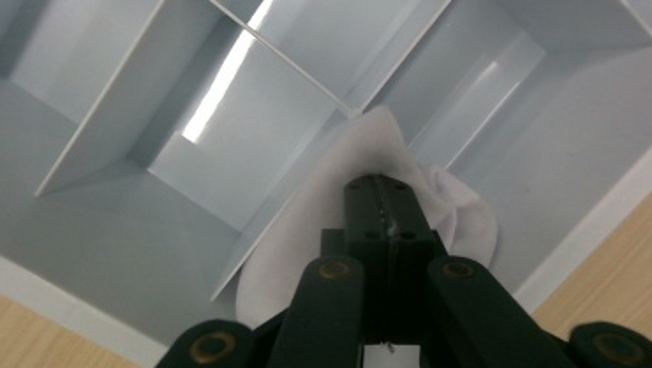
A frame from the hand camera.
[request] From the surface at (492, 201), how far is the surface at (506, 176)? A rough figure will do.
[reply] 0.01m
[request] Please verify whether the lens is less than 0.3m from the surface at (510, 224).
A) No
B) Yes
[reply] B
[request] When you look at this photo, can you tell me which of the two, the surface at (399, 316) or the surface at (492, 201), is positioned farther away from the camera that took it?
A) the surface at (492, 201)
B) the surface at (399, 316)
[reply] A
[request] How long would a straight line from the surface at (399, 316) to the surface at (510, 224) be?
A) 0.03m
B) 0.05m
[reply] B
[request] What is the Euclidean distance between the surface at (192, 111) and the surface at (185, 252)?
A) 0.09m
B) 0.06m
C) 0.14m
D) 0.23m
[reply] B
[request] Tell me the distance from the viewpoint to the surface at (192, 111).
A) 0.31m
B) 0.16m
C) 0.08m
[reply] B
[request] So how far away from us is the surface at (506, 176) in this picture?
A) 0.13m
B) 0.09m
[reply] A
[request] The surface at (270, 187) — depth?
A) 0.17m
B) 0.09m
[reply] A
